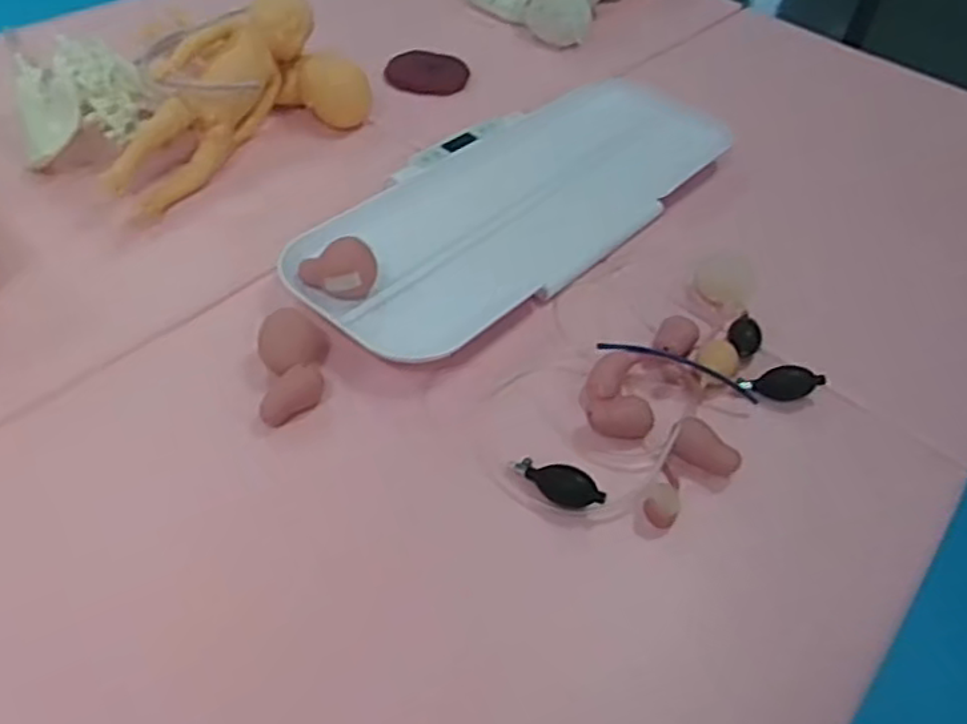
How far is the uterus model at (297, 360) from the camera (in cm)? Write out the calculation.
Endpoints: (283, 307), (282, 424)
Physical span ≈ 12.7 cm
Span in the image = √((283 - 282)² + (424 - 307)²) = 117 px
Focal length ≈ 800 px
Depth = focal length × physical span / span in the image = 800 × 12.7 / 117 = 86.8 cm
